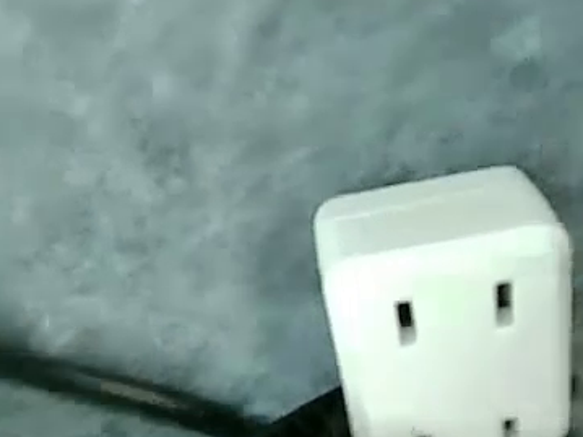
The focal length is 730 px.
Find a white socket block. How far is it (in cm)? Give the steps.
Pixel: (440, 333)
Opposite edges: (340, 373), (571, 327)
Apparent size = sqrt((571 - 340)^2 + (373 - 327)^2) = 236 px
Physical size ≈ 3.0 cm
Depth = focal length * physical size / apparent size = 730 * 3.0 / 236 = 9.3 cm
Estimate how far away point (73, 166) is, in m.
0.094
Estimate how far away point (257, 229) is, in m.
0.102
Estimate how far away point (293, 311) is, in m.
0.110
